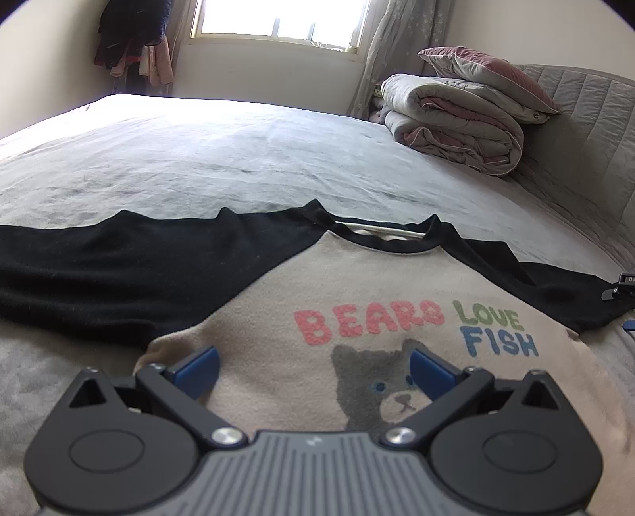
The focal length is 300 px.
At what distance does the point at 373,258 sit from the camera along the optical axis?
10.02 inches

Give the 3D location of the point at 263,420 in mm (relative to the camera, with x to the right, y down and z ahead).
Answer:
(-22, 63, 123)

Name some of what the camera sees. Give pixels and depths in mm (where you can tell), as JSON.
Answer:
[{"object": "pillow", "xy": [489, 71], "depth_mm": 684}, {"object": "quilted headboard", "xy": [587, 131]}, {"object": "beige sweatshirt", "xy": [357, 286], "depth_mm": 217}]

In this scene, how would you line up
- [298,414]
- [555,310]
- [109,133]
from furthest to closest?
1. [109,133]
2. [555,310]
3. [298,414]

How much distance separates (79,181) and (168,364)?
33.5cm

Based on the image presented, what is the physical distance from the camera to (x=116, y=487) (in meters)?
0.035

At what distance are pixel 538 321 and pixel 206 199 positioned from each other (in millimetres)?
363

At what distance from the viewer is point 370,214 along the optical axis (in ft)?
1.144

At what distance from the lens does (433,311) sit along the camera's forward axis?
0.210m

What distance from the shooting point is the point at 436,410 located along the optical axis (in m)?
0.067

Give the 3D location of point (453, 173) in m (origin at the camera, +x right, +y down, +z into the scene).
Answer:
(0.375, -0.283, 0.694)

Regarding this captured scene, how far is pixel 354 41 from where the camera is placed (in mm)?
1844

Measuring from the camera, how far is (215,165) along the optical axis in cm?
38.8

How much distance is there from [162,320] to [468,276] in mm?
265

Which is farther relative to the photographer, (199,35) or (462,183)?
(199,35)

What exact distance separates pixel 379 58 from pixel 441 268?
88.71 inches

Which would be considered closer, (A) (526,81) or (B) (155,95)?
(A) (526,81)

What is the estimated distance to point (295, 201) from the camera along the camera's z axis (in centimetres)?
33.1
